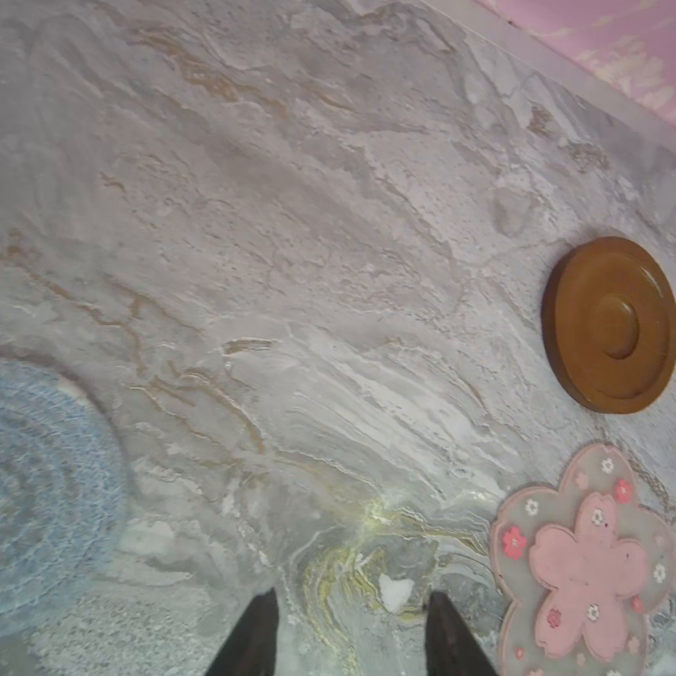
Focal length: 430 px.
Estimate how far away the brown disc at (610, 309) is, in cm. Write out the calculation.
Physical size: about 10.7 cm
Edge pixels: (610, 237), (610, 412)
Apparent size = 412 - 237 = 175 px
Depth = focal length * physical size / apparent size = 430 * 10.7 / 175 = 26.3 cm
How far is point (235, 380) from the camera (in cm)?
20.8
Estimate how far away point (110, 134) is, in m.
0.20
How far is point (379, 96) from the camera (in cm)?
24.0
